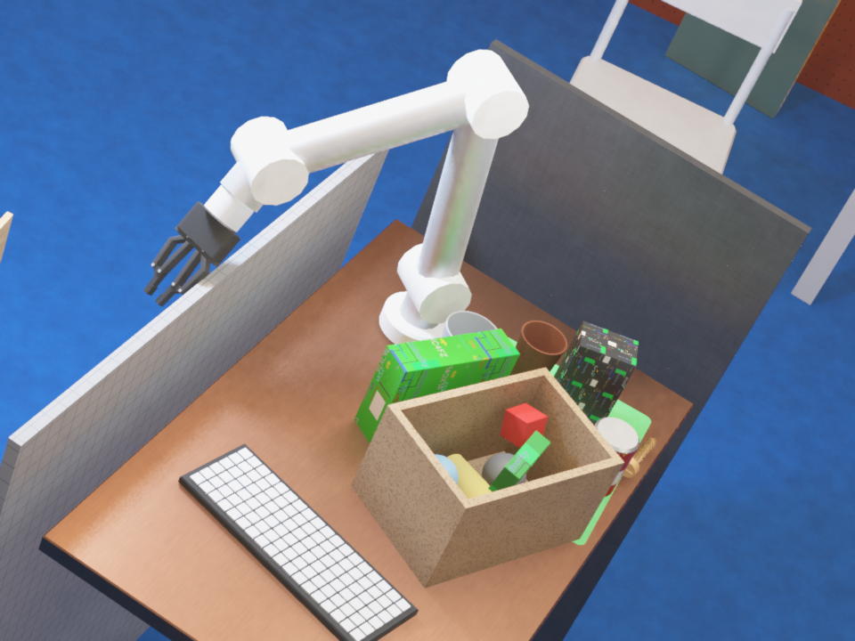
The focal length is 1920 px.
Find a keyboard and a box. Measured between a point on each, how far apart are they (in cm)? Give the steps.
Keyboard: at (298, 547), depth ~ 264.9 cm
Box: at (520, 462), depth ~ 274.4 cm
Offset across the image ~ 32.9 cm
Depth offset = 274.4 - 264.9 = 9.5 cm
Distance = sqrt(offset across the image**2 + depth offset**2) = sqrt(32.9**2 + 9.5**2) = 34.2 cm
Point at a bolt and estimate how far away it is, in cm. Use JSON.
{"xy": [639, 458], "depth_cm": 303.1}
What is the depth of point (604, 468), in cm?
275.0
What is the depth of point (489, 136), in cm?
278.3
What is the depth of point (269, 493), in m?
2.71
